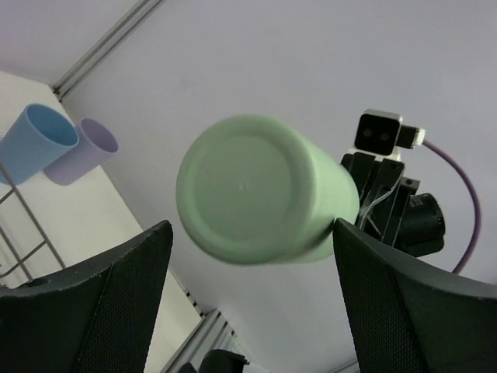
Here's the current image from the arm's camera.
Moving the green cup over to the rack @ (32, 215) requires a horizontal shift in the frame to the left.
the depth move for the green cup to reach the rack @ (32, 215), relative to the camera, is farther
